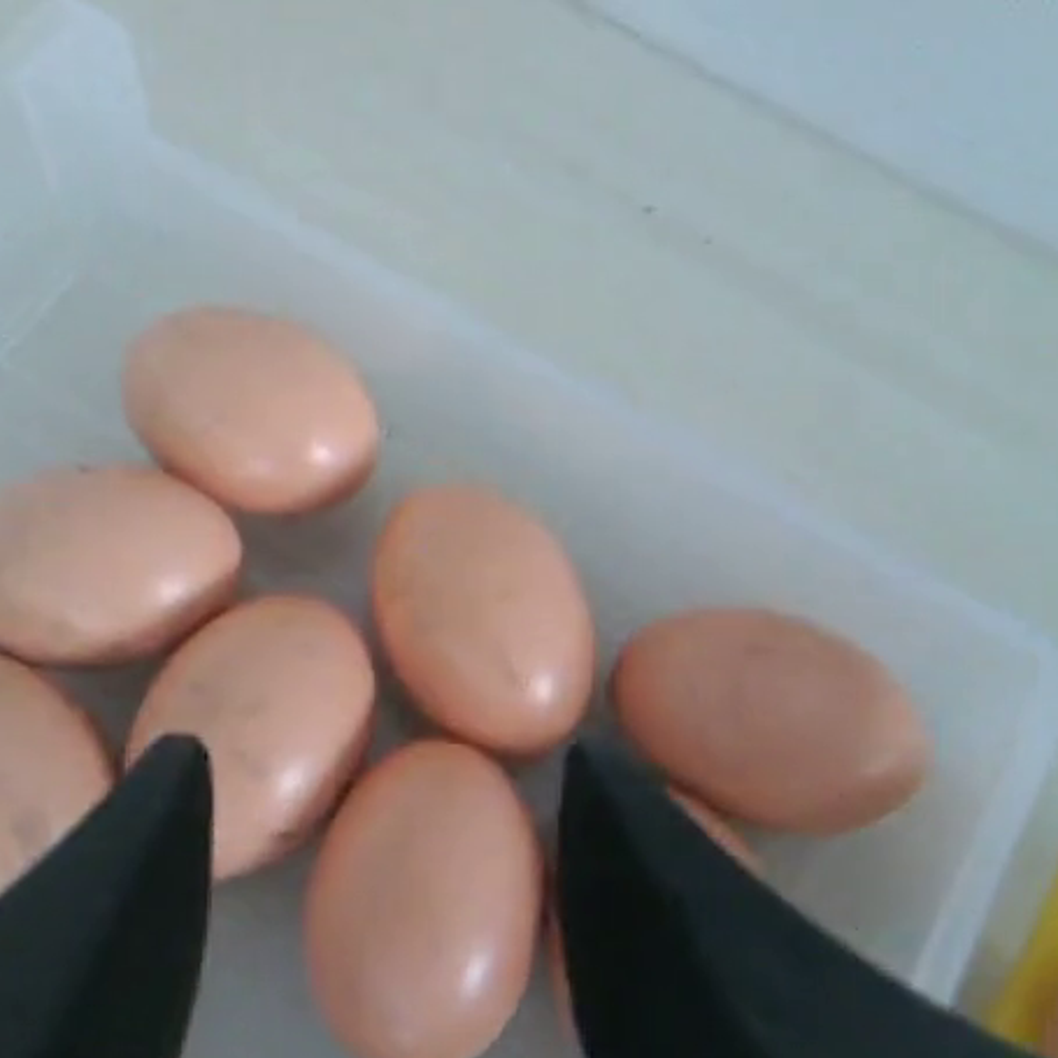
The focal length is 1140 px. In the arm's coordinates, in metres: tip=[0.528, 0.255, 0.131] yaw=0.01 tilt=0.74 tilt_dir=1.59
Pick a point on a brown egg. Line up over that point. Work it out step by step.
Brown egg: pixel (426, 882)
Where the gripper would land: (395, 881)
Gap right in the image ≈ 0.005 m
Gap up in the image ≈ 0.000 m
Image right, in the arm's axes = (cos(yaw), sin(yaw)) = (cos(0.01), sin(0.01)) = (1.000, 0.010)
Image up, in the arm's axes = (-sin(yaw), cos(yaw)) = (-0.010, 1.000)
Move = gap right × image right + gap up × image up = 0.005 × (1.000, 0.010) + 0.000 × (-0.010, 1.000) = (0.005, 0.000) m
New position = tip + move = (0.528, 0.255) + (0.005, 0.000) = (0.533, 0.255) m
Length of the move = √(0.005² + 0.000²) = 0.005 m
Lined up already (within 0.02 m)? 0.005 < 0.02, so yes
